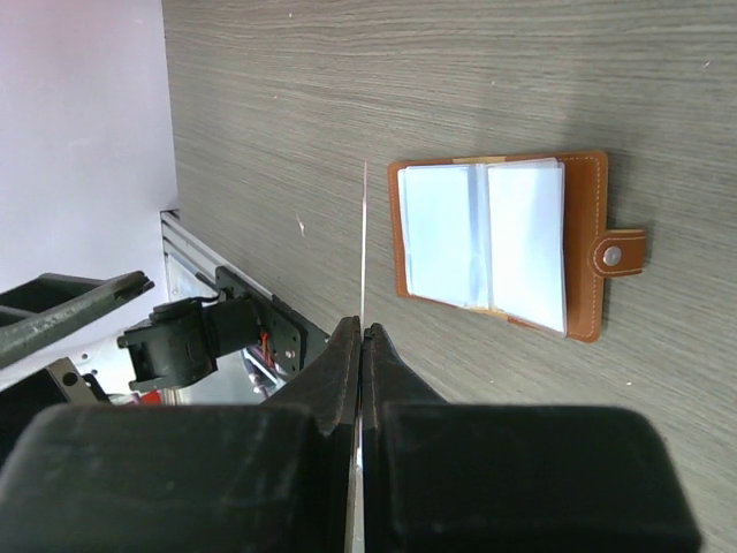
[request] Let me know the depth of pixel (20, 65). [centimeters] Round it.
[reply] 54
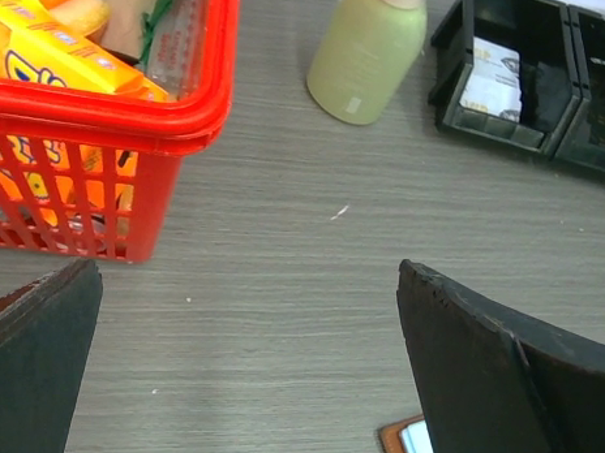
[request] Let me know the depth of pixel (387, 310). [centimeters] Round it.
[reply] 44
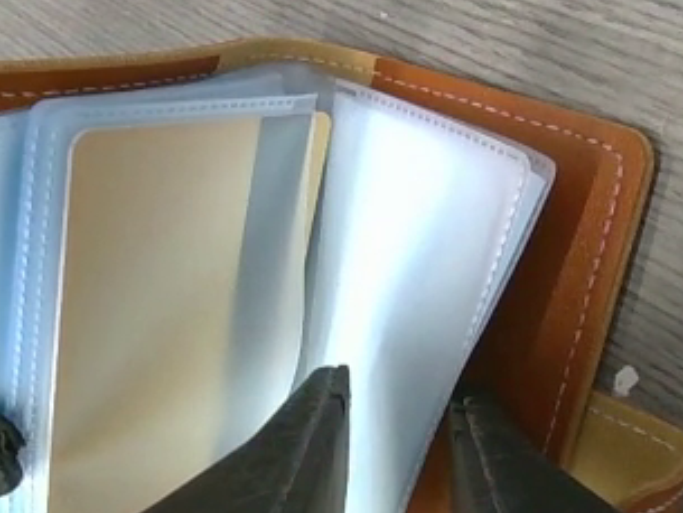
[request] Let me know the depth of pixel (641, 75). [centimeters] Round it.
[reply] 12
